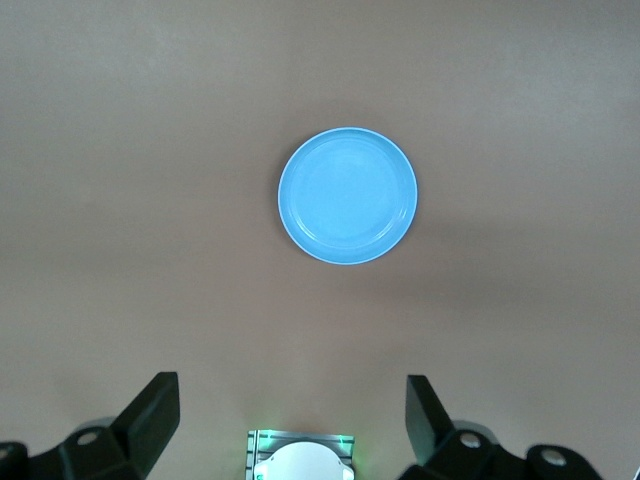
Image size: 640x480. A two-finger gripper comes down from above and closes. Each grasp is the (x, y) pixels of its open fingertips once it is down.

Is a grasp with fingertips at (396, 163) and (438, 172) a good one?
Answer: No

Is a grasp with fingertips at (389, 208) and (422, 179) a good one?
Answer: No

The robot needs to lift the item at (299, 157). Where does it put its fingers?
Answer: [[380, 211], [421, 222]]

